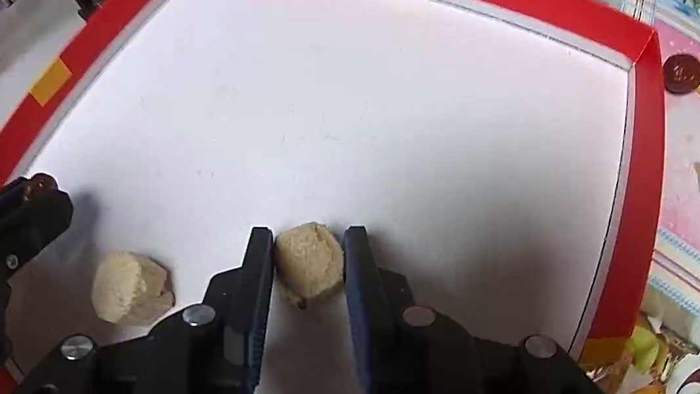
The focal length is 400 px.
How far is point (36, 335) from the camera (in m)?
0.133
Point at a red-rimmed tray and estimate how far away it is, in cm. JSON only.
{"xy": [642, 128], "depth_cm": 11.2}
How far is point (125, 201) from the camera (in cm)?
15.8
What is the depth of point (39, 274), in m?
0.148
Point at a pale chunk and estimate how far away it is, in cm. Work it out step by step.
Pixel: (309, 263)
Edge pixels: (296, 226), (321, 300)
Apparent span = √((321 - 296)² + (300 - 226)²) = 78 px
Real span ≈ 2.3 cm
Depth = focal length · real span / apparent span = 400 · 2.3 / 78 = 11.8 cm
